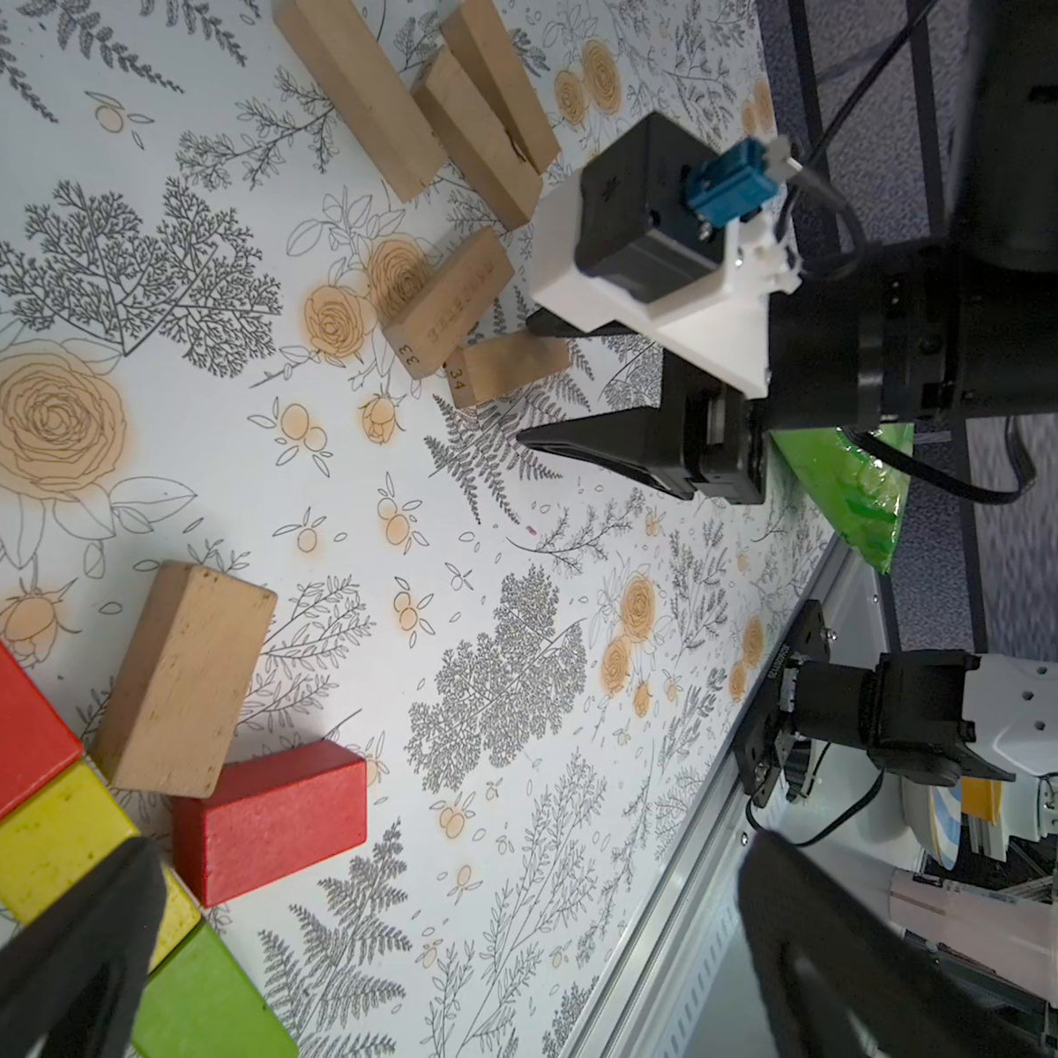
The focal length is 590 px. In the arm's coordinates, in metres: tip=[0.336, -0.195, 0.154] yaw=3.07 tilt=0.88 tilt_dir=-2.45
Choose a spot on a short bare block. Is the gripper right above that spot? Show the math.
Short bare block: at (182, 684)
Spot straight below the gripper: (205, 737)
Error right in the picture ≈ -0.007 m
Error up in the picture ≈ 0.016 m
Picture right, in the arm's axes = (cos(yaw), sin(yaw)) = (cos(3.07), sin(3.07)) = (-0.997, 0.072)
Picture up, in the arm's axes = (-sin(yaw), cos(yaw)) = (-0.072, -0.997)
Move = error right × picture right + error up × picture up = -0.007 × (-0.997, 0.072) + 0.016 × (-0.072, -0.997) = (0.006, -0.016) m
Goal = tip + move = (0.336, -0.195) + (0.006, -0.016) = (0.342, -0.211) m
Distance to move = √(0.006² + (-0.016)²) = 0.017 m
Lined up (within 0.02 m)? 0.017 < 0.02, so yes
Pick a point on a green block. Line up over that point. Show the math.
Green block: at (212, 1007)
Spot straight below the gripper: (205, 737)
Error right in the picture ≈ 0.006 m
Error up in the picture ≈ -0.074 m
Picture right, in the arm's axes = (cos(yaw), sin(yaw)) = (cos(3.07), sin(3.07)) = (-0.997, 0.072)
Picture up, in the arm's axes = (-sin(yaw), cos(yaw)) = (-0.072, -0.997)
Move = error right × picture right + error up × picture up = 0.006 × (-0.997, 0.072) + (-0.074) × (-0.072, -0.997) = (-0.001, 0.074) m
Goal = tip + move = (0.336, -0.195) + (-0.001, 0.074) = (0.335, -0.121) m
Distance to move = √((-0.001)² + 0.074²) = 0.074 m
Lined up before the move (within 0.02 m)? 0.074 ≥ 0.02, so no
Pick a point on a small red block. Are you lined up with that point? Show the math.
Small red block: at (270, 821)
Spot straight below the gripper: (205, 737)
Error right in the picture ≈ 0.022 m
Error up in the picture ≈ -0.027 m
Picture right, in the arm's axes = (cos(yaw), sin(yaw)) = (cos(3.07), sin(3.07)) = (-0.997, 0.072)
Picture up, in the arm's axes = (-sin(yaw), cos(yaw)) = (-0.072, -0.997)
Move = error right × picture right + error up × picture up = 0.022 × (-0.997, 0.072) + (-0.027) × (-0.072, -0.997) = (-0.020, 0.029) m
Goal = tip + move = (0.336, -0.195) + (-0.020, 0.029) = (0.316, -0.166) m
Distance to move = √((-0.020)² + 0.029²) = 0.035 m
Lined up (within 0.02 m)? 0.035 ≥ 0.02, so no
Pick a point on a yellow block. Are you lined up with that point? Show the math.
Yellow block: at (44, 847)
Spot straight below the gripper: (205, 737)
Error right in the picture ≈ -0.039 m
Error up in the picture ≈ -0.019 m
Picture right, in the arm's axes = (cos(yaw), sin(yaw)) = (cos(3.07), sin(3.07)) = (-0.997, 0.072)
Picture up, in the arm's axes = (-sin(yaw), cos(yaw)) = (-0.072, -0.997)
Move = error right × picture right + error up × picture up = -0.039 × (-0.997, 0.072) + (-0.019) × (-0.072, -0.997) = (0.040, 0.016) m
Goal = tip + move = (0.336, -0.195) + (0.040, 0.016) = (0.376, -0.179) m
Distance to move = √(0.040² + 0.016²) = 0.043 m
Lined up (within 0.02 m)? 0.043 ≥ 0.02, so no
